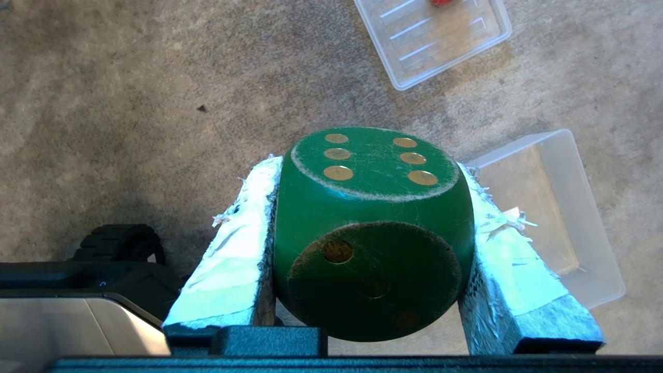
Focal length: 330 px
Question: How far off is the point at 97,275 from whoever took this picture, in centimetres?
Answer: 35.8 cm, roughly.

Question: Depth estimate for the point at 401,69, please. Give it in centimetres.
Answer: It's 48.7 cm away.

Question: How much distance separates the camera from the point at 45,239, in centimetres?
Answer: Roughly 55.6 cm.

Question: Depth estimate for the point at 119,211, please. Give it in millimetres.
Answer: It's about 544 mm away.

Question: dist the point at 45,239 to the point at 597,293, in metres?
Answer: About 0.874 m, straight-line.

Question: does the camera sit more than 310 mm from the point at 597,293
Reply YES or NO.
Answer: YES

